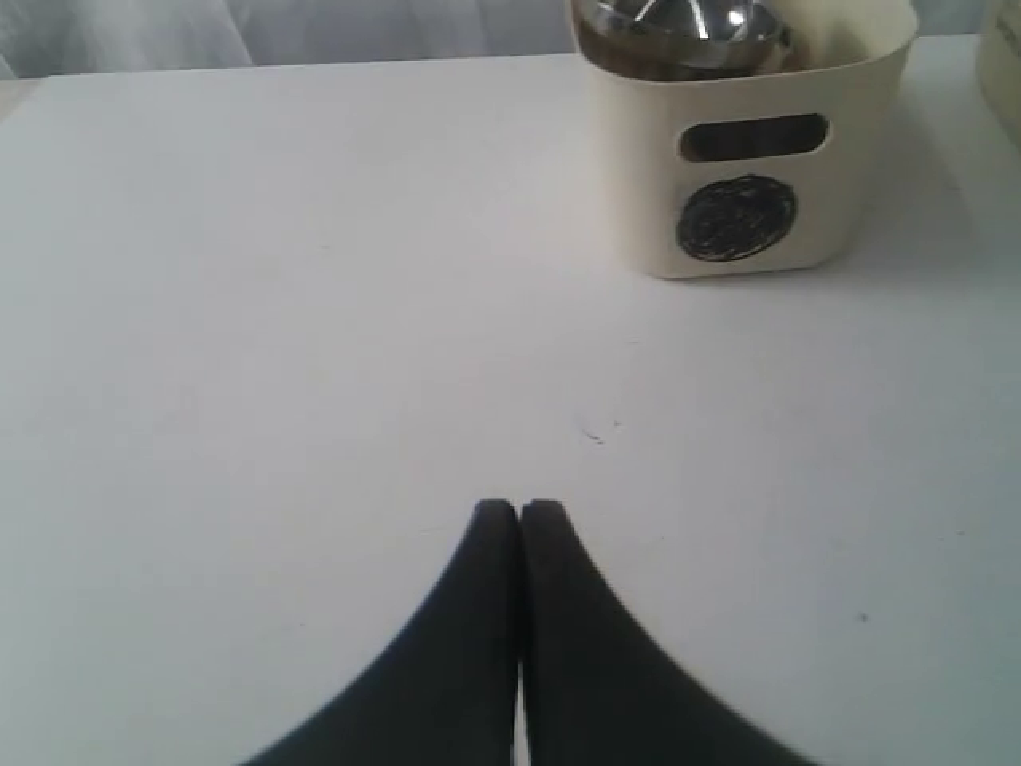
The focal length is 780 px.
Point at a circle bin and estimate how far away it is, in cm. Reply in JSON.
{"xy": [736, 174], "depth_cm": 43.4}
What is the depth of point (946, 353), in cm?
44.5
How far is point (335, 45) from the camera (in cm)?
82.3
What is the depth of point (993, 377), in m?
0.430
